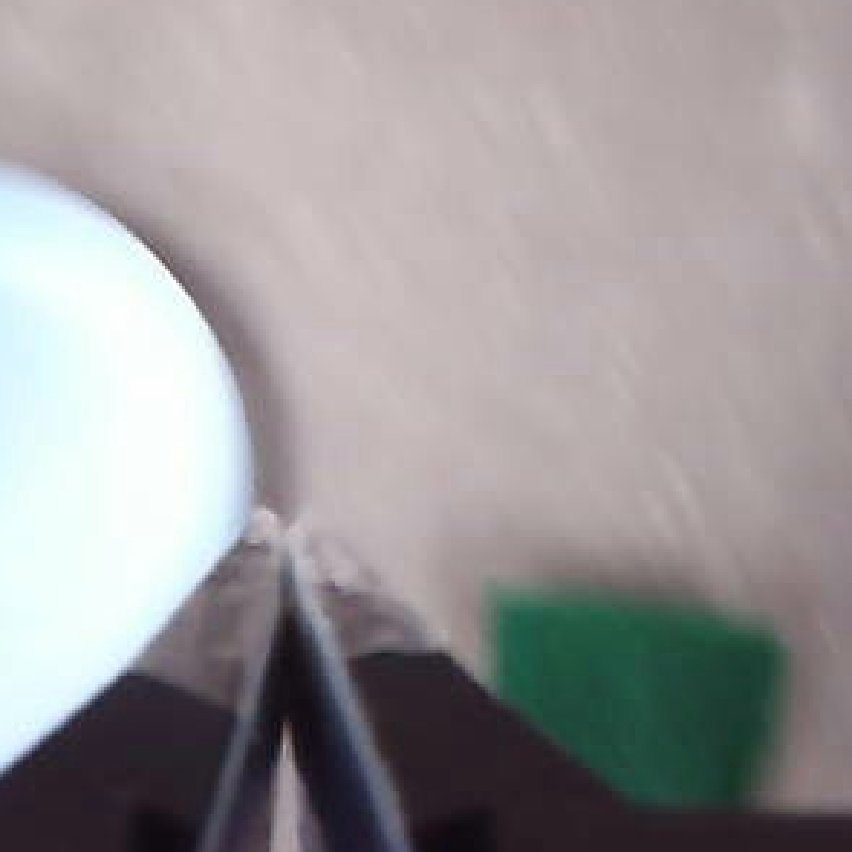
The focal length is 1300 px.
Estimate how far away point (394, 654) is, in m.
0.100
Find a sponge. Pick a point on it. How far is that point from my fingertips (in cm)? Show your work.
Where the fingertips would meet: at (287, 553), depth: about 13.4 cm
Sponge: at (659, 694), depth: about 28.7 cm
Forward = object depth - fingertip depth = 28.7 - 13.4 = 15.3 cm
Right of the fingertips: about 8.2 cm
Down from the fingertips: about 6.0 cm
Distance = sqrt(forward^2 + right^2 + down^2) = sqrt(15.3^2 + 8.2^2 + 6.0^2) = 18.4 cm
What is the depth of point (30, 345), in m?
0.368
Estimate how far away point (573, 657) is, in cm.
29.4
